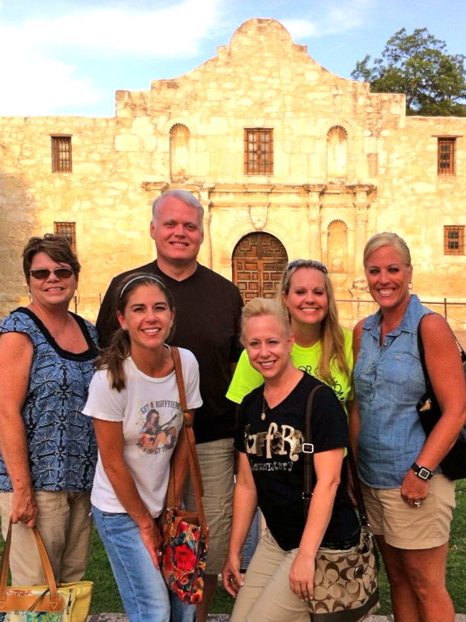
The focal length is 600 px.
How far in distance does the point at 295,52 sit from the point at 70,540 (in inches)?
671

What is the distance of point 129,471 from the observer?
108 inches

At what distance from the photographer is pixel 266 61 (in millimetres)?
17500

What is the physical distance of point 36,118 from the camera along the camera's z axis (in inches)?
689

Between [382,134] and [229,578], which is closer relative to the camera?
[229,578]

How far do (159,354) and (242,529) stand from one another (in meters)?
0.94

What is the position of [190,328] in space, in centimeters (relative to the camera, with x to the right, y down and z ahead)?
(-25, 10, 355)

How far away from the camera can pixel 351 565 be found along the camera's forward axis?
2.59 m

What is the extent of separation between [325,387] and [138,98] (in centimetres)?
1638

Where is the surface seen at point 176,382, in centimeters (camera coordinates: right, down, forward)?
(-27, 34, 290)

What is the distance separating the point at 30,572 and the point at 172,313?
1.43 m

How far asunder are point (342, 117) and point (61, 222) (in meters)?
8.85

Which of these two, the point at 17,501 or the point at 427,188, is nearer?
the point at 17,501

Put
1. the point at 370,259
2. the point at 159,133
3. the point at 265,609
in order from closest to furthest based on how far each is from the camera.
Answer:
the point at 265,609 < the point at 370,259 < the point at 159,133

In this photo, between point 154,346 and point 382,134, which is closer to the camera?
point 154,346

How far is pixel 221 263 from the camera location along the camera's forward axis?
1777cm

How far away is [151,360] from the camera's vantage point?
9.33 feet

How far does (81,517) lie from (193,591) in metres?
0.79

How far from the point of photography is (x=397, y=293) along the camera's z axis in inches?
125

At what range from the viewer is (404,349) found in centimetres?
305

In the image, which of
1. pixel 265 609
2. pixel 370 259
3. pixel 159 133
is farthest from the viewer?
pixel 159 133

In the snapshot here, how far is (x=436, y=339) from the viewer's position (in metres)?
2.98

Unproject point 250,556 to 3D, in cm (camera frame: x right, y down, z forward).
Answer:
(13, 183, 449)
